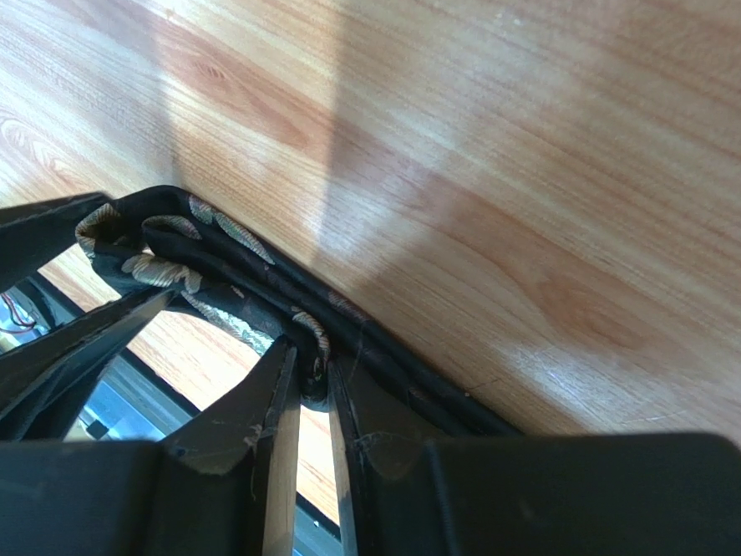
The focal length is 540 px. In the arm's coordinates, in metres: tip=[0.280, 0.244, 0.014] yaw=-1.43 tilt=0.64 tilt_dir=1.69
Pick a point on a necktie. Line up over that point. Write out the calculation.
Necktie: at (160, 269)
Going straight down, the gripper lands at: (334, 332)
Error right in the picture ≈ -0.044 m
Error up in the picture ≈ 0.014 m
Picture right, in the arm's axes = (cos(yaw), sin(yaw)) = (cos(-1.43), sin(-1.43)) = (0.140, -0.990)
Picture up, in the arm's axes = (-sin(yaw), cos(yaw)) = (0.990, 0.140)
Move = error right × picture right + error up × picture up = -0.044 × (0.140, -0.990) + 0.014 × (0.990, 0.140) = (0.008, 0.046) m
Target = tip + move = (0.280, 0.244) + (0.008, 0.046) = (0.288, 0.290) m
Distance to move = √(0.008² + 0.046²) = 0.047 m
Lined up before the move (within 0.02 m)? 0.047 ≥ 0.02, so no
